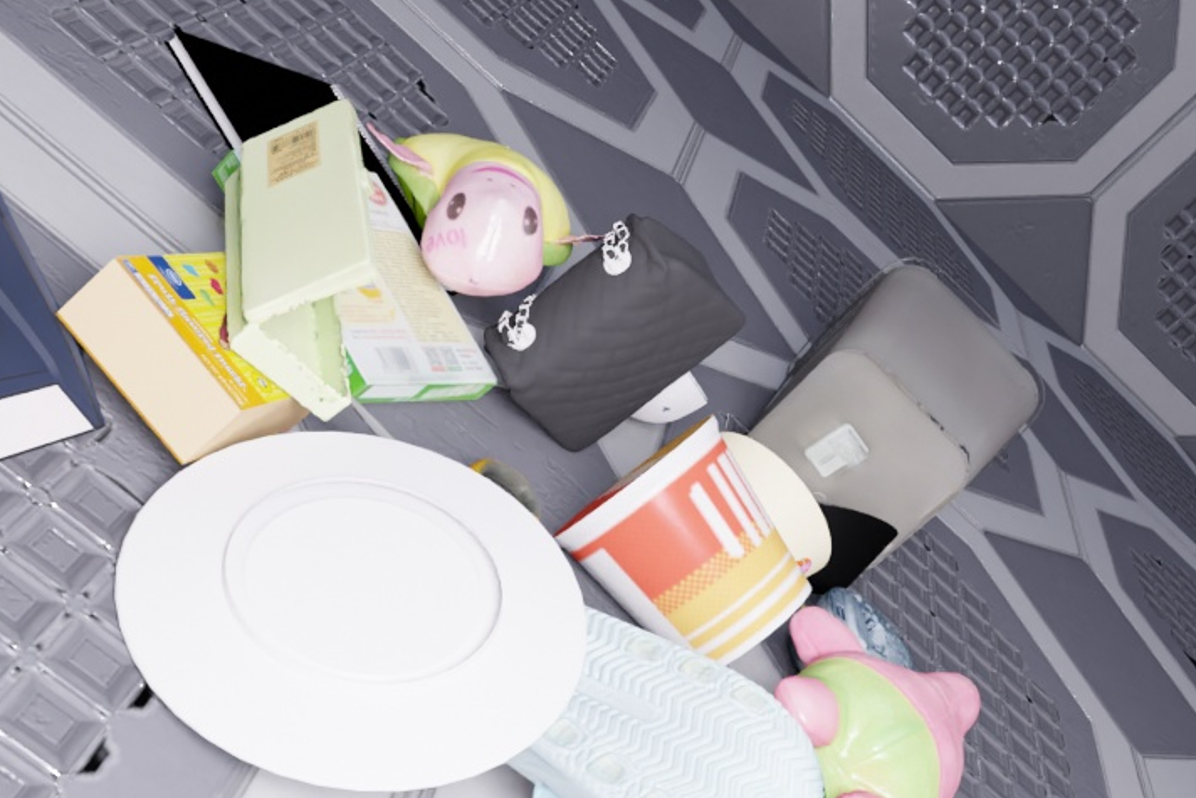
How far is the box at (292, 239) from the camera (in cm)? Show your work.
Opposite edges: (302, 115), (320, 417)
Physical span ≈ 15.8 cm
Span in pixels = √((320 - 302)² + (417 - 115)²) = 303 px
Focal length ≈ 1540 px
Depth = focal length · physical span / span in pixels = 1540 · 15.8 / 303 = 80.3 cm
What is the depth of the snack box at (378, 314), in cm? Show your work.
Opposite edges: (230, 343), (477, 345)
Physical span ≈ 15.2 cm
Span in pixels = √((477 - 230)² + (345 - 343)²) = 247 px
Depth = focal length · physical span / span in pixels = 1540 · 15.2 / 247 = 94.8 cm
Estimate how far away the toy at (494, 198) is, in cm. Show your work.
Opposite edges: (369, 122), (496, 298)
Physical span ≈ 14.8 cm
Span in pixels = √((496 - 369)² + (298 - 122)²) = 217 px
Depth = focal length · physical span / span in pixels = 1540 · 14.8 / 217 = 105.0 cm
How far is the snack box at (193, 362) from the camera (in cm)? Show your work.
Opposite edges: (119, 256), (222, 449)
Physical span ≈ 10.8 cm
Span in pixels = √((222 - 119)² + (449 - 256)²) = 219 px
Depth = focal length · physical span / span in pixels = 1540 · 10.8 / 219 = 75.9 cm
